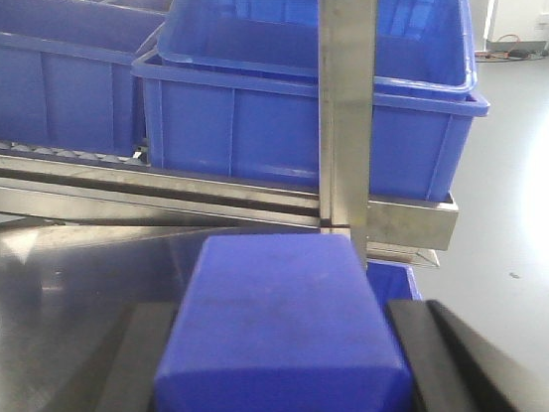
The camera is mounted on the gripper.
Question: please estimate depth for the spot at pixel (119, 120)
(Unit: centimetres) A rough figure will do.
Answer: 75 cm.

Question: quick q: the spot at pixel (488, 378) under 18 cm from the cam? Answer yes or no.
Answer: Yes.

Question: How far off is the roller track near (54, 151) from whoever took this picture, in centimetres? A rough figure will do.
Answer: 76 cm.

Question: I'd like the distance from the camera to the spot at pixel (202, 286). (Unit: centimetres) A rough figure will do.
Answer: 10 cm.

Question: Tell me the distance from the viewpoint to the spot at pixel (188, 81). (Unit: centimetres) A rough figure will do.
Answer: 65 cm.

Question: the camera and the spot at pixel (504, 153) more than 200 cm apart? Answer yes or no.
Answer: Yes.

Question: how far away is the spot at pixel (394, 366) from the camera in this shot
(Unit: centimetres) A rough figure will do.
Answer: 8 cm.

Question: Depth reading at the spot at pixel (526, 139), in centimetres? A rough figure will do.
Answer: 277 cm.

